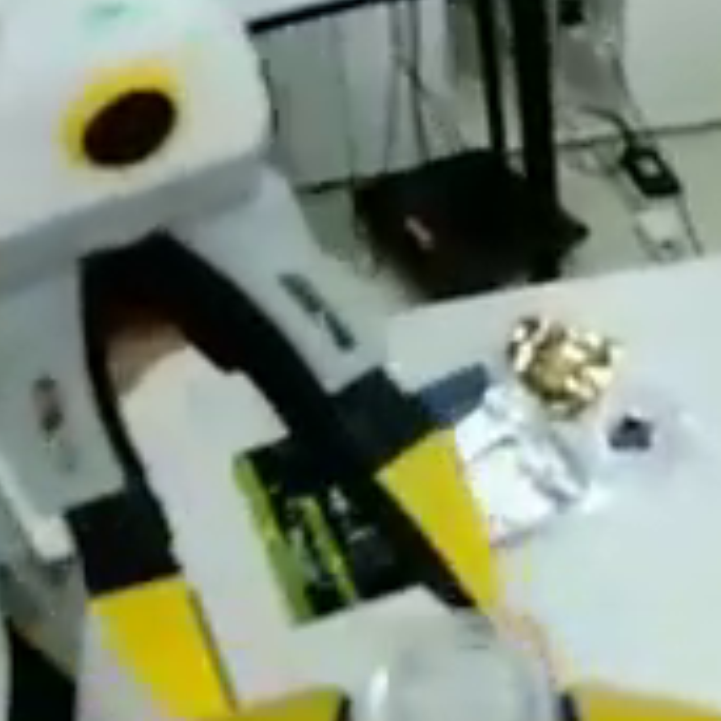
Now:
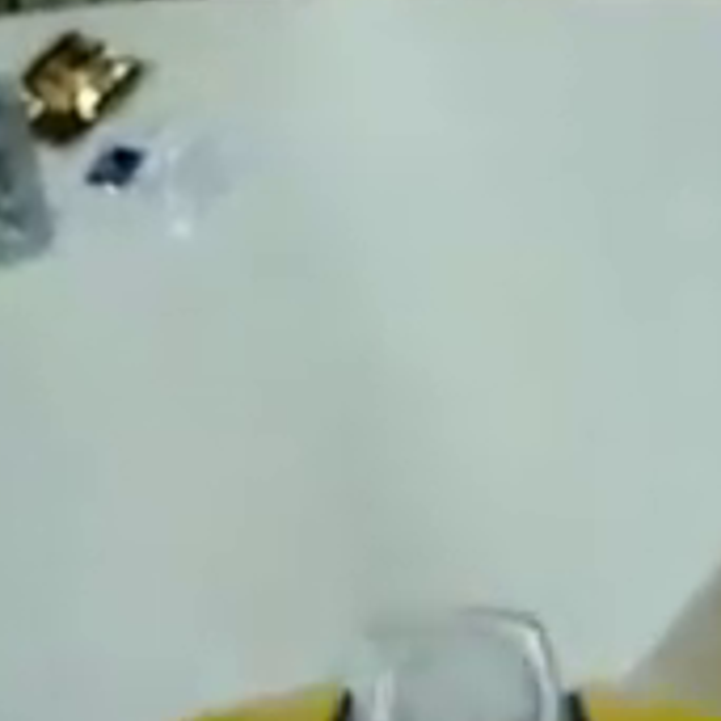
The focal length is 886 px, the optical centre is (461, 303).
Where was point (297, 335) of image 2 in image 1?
out of view
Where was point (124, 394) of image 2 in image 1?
[714, 609]
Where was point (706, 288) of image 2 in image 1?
out of view
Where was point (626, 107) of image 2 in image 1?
out of view
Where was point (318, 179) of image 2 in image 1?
out of view
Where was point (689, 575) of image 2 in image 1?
out of view
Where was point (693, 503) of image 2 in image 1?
out of view
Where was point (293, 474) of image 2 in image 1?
out of view
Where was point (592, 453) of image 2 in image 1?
out of view
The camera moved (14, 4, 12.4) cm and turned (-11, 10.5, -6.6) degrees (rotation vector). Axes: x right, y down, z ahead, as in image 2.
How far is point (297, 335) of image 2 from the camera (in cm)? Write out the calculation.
In image 1: out of view, so can't triangulate
Depth: about 29.7 cm
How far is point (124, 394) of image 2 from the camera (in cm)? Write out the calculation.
In image 1: (714, 609)
Lens distortion: too large to triangulate
Depth: about 27.3 cm
